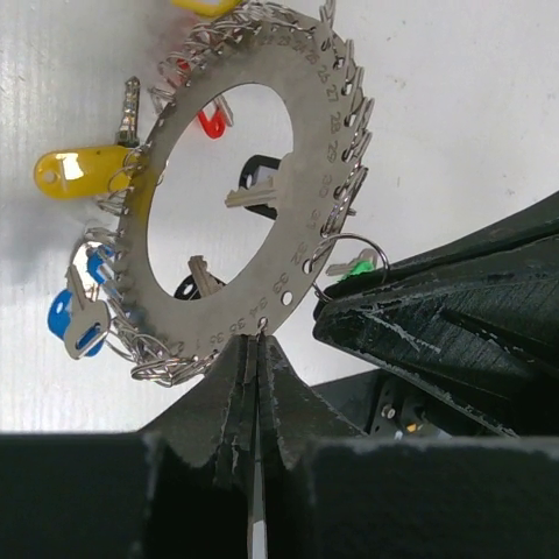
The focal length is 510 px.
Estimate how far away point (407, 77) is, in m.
0.358
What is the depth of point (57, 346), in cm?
27.0
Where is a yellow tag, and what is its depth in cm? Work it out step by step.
Position in the image: (72, 171)
Endpoints: (34, 177), (119, 169)
Apparent span = sqrt((119 - 34)^2 + (177 - 169)^2) = 85 px
True span ≈ 4.0 cm
Depth = focal length * true span / apparent span = 510 * 4.0 / 85 = 24.0 cm
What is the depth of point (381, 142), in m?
0.365
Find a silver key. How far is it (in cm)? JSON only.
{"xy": [367, 256], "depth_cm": 39.7}
